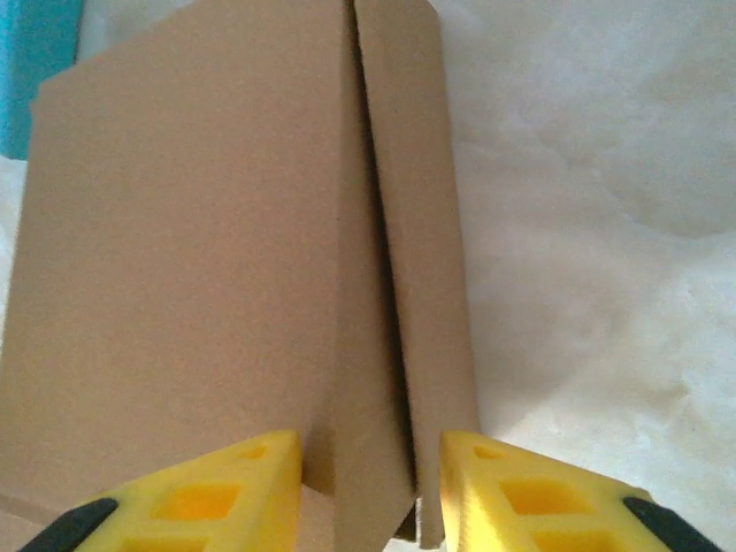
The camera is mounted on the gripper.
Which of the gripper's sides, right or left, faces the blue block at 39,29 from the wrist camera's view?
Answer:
left
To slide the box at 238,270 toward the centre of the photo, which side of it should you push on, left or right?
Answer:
left
